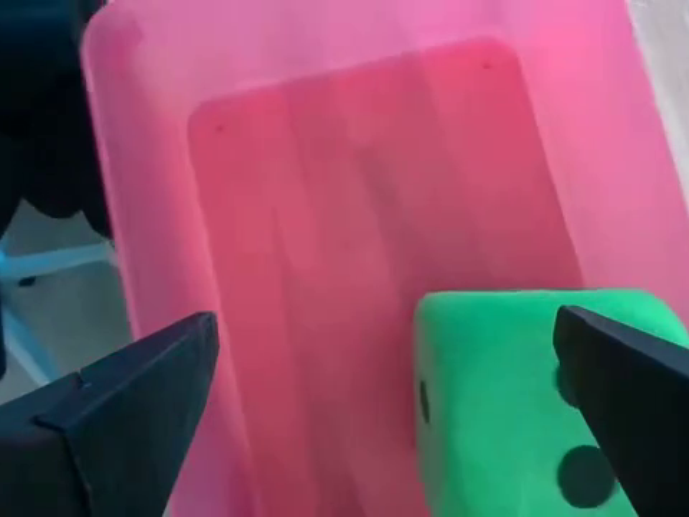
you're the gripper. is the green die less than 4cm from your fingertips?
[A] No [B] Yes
A

